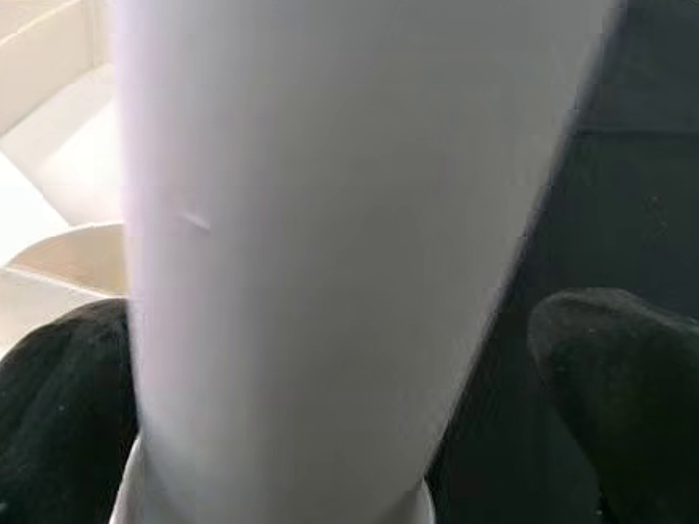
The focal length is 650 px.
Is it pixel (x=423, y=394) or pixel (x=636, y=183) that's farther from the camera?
pixel (x=636, y=183)
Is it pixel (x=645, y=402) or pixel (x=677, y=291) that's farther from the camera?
pixel (x=677, y=291)
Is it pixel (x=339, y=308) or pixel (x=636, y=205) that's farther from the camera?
pixel (x=636, y=205)
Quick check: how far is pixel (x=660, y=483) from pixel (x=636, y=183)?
about 24.4 centimetres
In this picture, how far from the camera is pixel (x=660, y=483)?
about 7.2 centimetres
